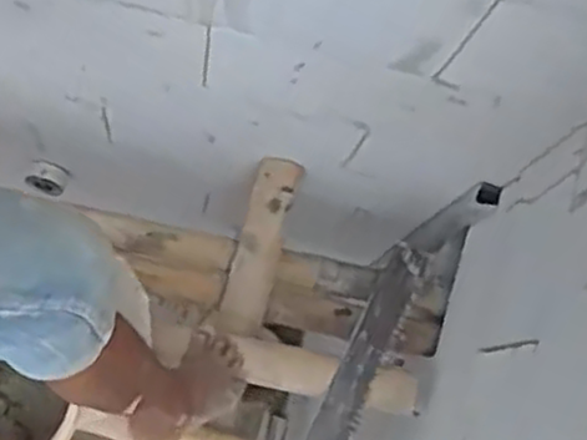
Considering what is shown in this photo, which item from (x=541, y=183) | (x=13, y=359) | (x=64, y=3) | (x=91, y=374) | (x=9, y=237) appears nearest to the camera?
(x=9, y=237)

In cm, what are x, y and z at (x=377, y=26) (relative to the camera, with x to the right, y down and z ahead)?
(8.0, -19.3, 91.8)

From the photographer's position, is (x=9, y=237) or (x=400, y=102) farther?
(x=400, y=102)

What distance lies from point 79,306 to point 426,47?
451 millimetres

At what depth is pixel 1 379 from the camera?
46.52 inches

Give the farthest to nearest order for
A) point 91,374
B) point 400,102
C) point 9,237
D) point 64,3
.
point 400,102 > point 64,3 > point 91,374 > point 9,237

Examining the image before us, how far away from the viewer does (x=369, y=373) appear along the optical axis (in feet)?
4.283

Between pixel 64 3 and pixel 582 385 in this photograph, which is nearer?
pixel 64 3

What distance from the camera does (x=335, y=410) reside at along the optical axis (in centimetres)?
127.8

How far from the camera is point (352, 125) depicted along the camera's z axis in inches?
48.12

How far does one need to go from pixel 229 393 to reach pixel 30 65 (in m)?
0.553

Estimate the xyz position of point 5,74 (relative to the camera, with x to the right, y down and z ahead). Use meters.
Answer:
(-0.448, -0.228, 1.339)

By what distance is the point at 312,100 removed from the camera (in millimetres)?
1157

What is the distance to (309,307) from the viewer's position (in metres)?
1.468

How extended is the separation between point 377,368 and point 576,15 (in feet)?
2.127

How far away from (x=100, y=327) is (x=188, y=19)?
0.366 meters

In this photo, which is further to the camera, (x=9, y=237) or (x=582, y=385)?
(x=582, y=385)

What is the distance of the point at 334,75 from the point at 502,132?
211 millimetres

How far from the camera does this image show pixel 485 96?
1018 millimetres

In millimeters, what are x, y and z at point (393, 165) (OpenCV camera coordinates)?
(139, -79, 1332)

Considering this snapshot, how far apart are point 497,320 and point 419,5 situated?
22.69 inches

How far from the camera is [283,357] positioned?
1302 millimetres

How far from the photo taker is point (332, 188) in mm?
1518
